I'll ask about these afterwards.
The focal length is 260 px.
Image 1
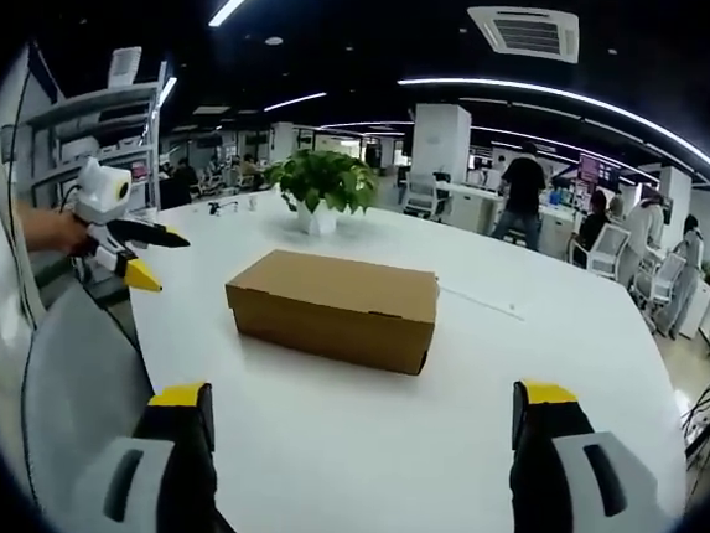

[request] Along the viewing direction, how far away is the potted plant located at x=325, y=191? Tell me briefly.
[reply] Roughly 79.3cm from the viewpoint.
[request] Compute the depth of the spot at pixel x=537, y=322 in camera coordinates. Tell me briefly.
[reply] Depth: 44.0cm.
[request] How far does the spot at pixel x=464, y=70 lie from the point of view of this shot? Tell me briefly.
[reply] Around 295.4cm.
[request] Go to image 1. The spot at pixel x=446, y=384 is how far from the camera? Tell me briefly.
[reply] Depth: 31.1cm.
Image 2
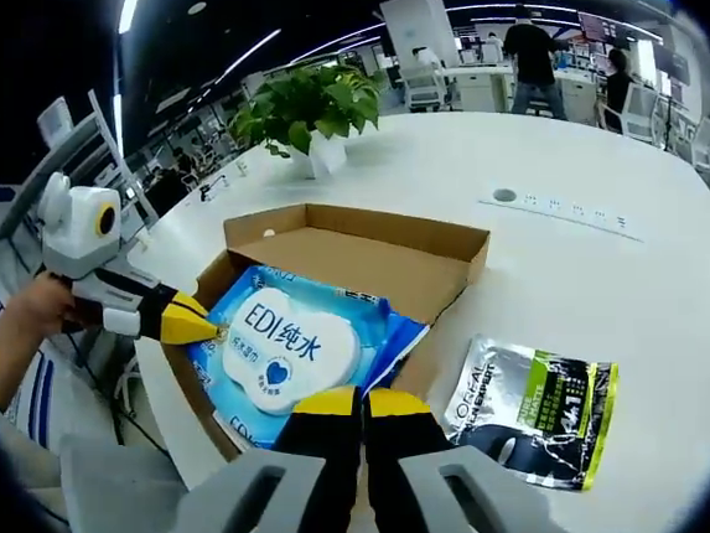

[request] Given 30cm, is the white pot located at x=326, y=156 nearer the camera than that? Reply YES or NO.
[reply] NO
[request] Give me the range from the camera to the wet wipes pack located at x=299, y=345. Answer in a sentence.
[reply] It's 14.8cm away.
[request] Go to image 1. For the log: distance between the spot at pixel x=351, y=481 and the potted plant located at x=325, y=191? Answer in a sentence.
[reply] The distance is about 75.3cm.
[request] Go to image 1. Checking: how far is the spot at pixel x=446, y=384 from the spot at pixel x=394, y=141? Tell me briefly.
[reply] roughly 633.0cm
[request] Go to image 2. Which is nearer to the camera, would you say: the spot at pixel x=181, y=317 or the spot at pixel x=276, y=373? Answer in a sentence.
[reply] The nearer one is the spot at pixel x=276, y=373.
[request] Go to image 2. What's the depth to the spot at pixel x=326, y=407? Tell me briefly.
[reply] Estimated at 8.7cm.
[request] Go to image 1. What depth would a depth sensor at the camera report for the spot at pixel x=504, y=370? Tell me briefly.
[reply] 32.9cm, roughly.
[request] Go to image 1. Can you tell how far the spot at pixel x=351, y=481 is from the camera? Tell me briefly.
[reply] Looks like 18.9cm.
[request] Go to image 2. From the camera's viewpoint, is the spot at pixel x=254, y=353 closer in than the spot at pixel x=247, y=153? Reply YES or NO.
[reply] YES
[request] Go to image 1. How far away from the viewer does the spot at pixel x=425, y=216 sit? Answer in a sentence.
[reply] I'd estimate 358.9cm.
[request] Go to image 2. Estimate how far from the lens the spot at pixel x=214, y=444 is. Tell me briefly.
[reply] Roughly 13.4cm.
